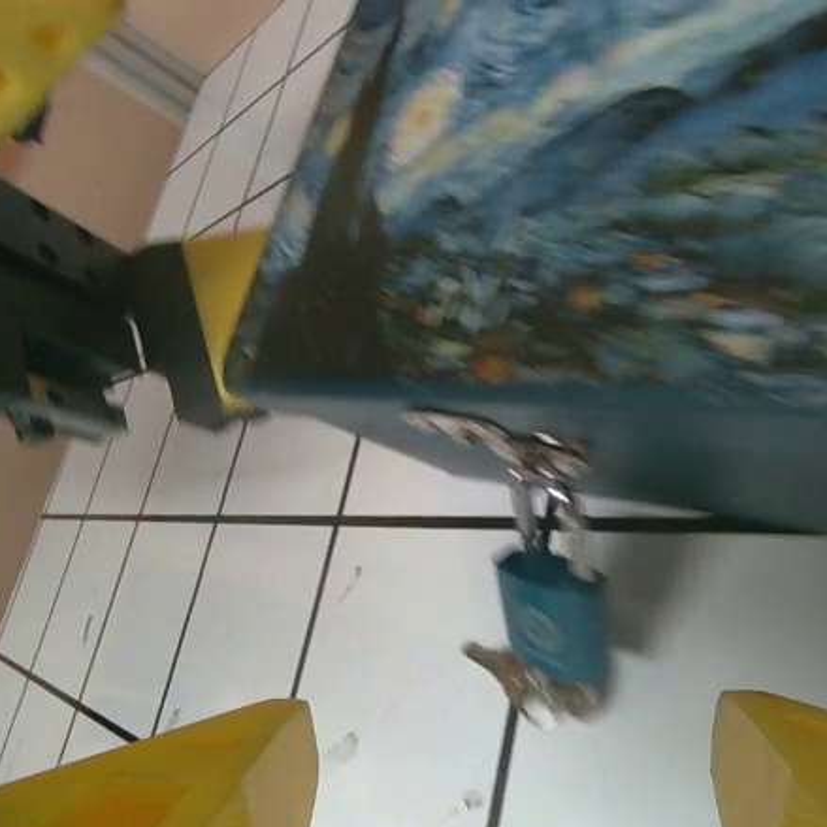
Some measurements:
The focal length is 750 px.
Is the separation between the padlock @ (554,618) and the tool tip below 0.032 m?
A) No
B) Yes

A) No

